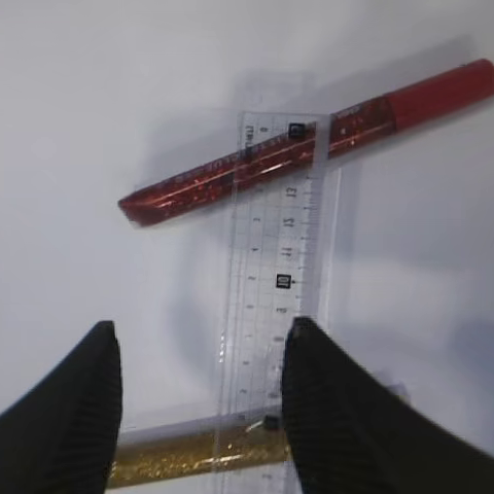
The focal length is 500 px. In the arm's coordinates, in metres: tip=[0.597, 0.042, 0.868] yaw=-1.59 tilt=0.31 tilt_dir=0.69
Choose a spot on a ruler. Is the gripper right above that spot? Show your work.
Ruler: at (282, 220)
Going straight down, the gripper lands at: (230, 266)
Gap right in the picture ≈ 0.018 m
Gap up in the picture ≈ 0.017 m
Picture right, in the arm's axes = (cos(yaw), sin(yaw)) = (cos(-1.59), sin(-1.59)) = (-0.019, -1.000)
Picture up, in the arm's axes = (-sin(yaw), cos(yaw)) = (1.000, -0.019)
Move = gap right × picture right + gap up × picture up = 0.018 × (-0.019, -1.000) + 0.017 × (1.000, -0.019) = (0.017, -0.018) m
Goal = tip + move = (0.597, 0.042) + (0.017, -0.018) = (0.614, 0.024) m
Length of the move = √(0.017² + (-0.018)²) = 0.025 m
Lined up (within 0.02 m)? 0.025 ≥ 0.02, so no
